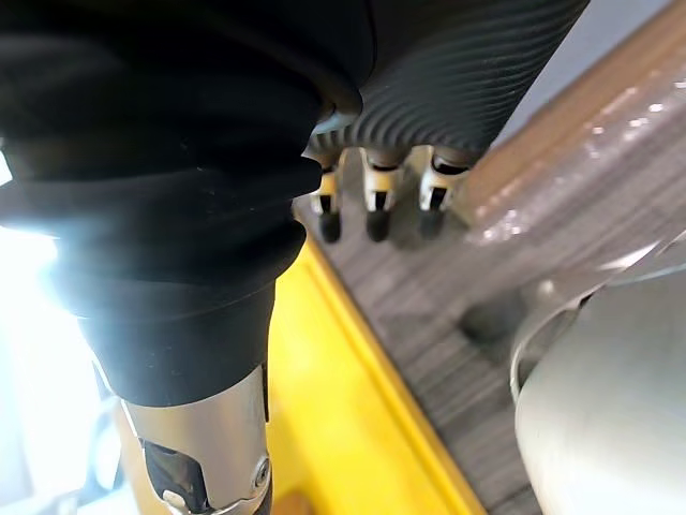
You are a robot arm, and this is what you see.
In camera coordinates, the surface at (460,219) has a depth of 0.585 m.
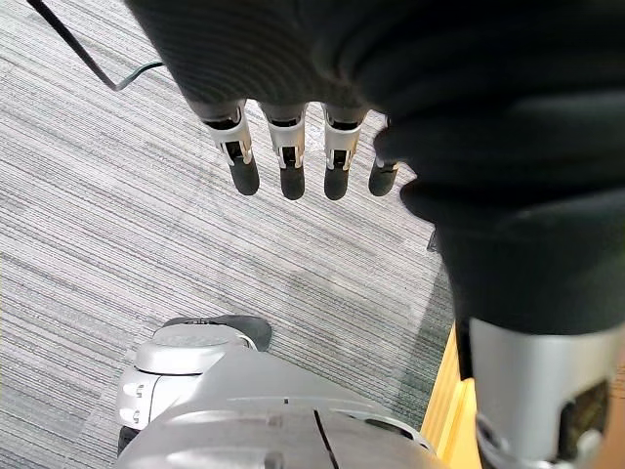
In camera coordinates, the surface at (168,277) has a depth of 0.528 m.
